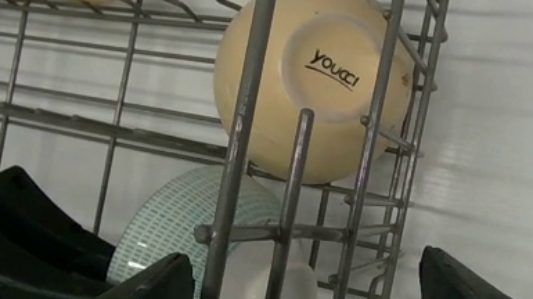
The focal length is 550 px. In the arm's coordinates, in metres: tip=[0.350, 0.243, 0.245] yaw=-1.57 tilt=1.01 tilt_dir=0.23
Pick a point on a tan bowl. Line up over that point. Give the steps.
Tan bowl: at (327, 29)
Going straight down, the gripper lands at: (363, 255)
Offset right in the picture ≈ -0.024 m
Offset up in the picture ≈ 0.100 m
Picture right, in the arm's axes = (cos(yaw), sin(yaw)) = (cos(-1.57), sin(-1.57)) = (0.001, -1.000)
Picture up, in the arm's axes = (-sin(yaw), cos(yaw)) = (1.000, 0.001)
Move = offset right * picture right + offset up * picture up = -0.024 * (0.001, -1.000) + 0.100 * (1.000, 0.001) = (0.100, 0.024) m
Goal = tip + move = (0.350, 0.243) + (0.100, 0.024) = (0.450, 0.267) m
Distance to move = sqrt(0.100^2 + 0.024^2) = 0.103 m
Already lined up (within 0.02 m)? 0.103 >= 0.02, so no
